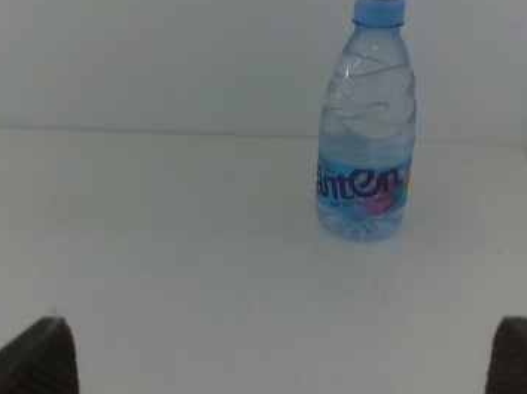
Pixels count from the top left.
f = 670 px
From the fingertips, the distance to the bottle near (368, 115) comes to 33 centimetres.
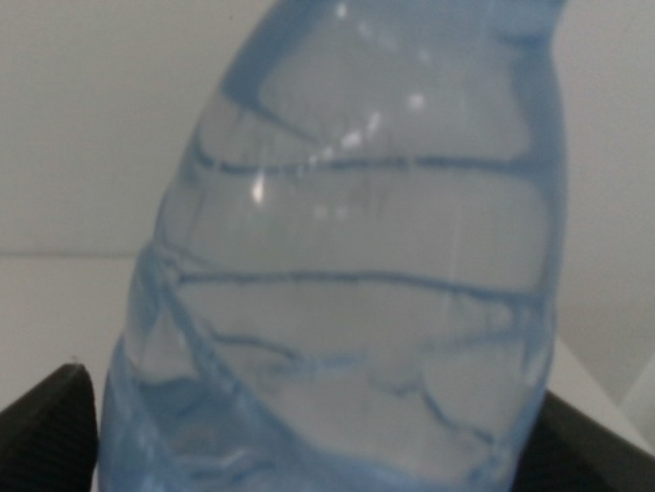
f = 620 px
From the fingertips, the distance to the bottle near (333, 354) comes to 12 centimetres.
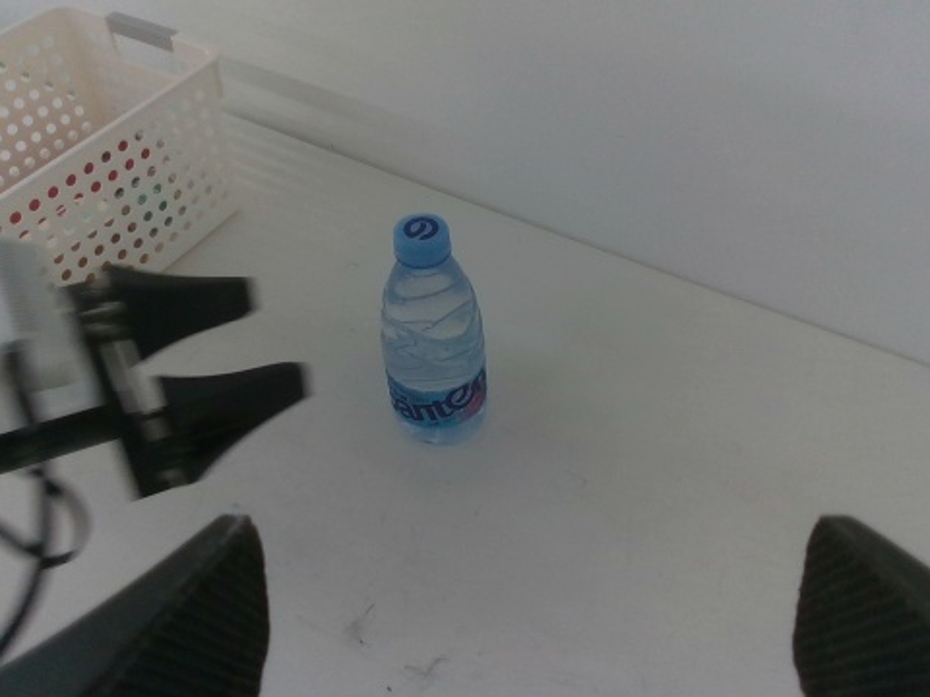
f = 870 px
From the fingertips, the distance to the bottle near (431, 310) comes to 39 centimetres.
